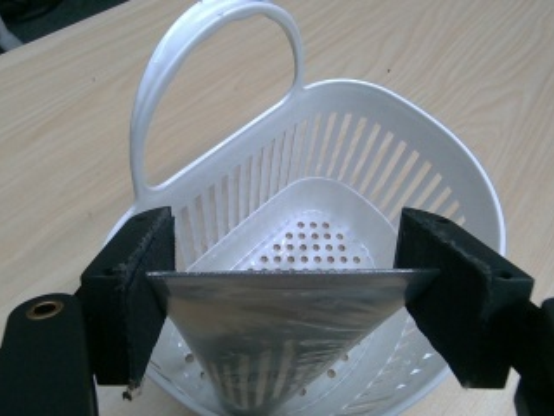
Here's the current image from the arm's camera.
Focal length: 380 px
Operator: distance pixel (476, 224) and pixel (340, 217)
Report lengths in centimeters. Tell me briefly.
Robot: distance from pixel (476, 224) to pixel (340, 217) is roughly 10.1 centimeters
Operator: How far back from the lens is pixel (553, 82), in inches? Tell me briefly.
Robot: Measured from the camera, pixel (553, 82) is 15.0 inches away.
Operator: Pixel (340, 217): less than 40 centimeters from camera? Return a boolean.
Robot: true
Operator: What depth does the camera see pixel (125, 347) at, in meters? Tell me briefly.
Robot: The camera is separated from pixel (125, 347) by 0.067 meters.
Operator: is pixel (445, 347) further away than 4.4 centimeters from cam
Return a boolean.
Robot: true
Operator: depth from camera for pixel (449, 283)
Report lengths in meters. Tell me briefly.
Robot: In this image, the depth of pixel (449, 283) is roughly 0.079 meters.
